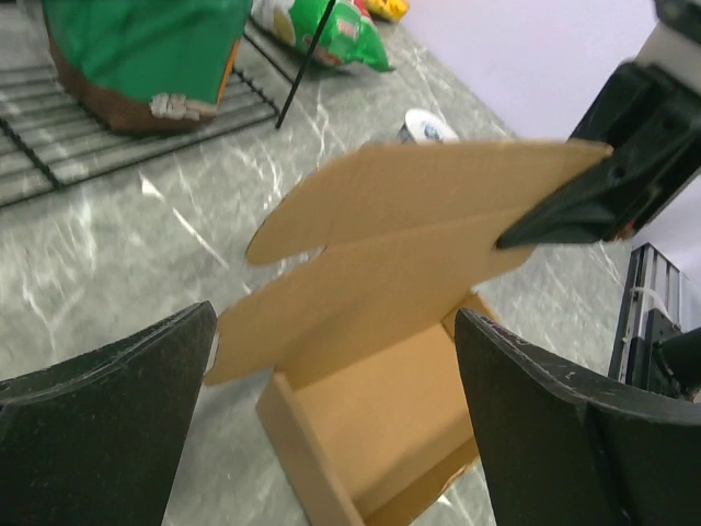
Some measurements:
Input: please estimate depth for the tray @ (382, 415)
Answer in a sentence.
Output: Its depth is about 30.1 centimetres.
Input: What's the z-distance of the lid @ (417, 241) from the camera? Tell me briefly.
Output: Roughly 21.8 centimetres from the viewpoint.
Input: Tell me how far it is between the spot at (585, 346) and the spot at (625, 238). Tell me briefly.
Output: About 22.8 centimetres apart.
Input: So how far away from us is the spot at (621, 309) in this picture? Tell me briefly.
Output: Approximately 56.8 centimetres.
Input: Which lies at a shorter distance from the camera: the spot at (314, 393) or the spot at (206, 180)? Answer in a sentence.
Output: The spot at (314, 393) is closest.
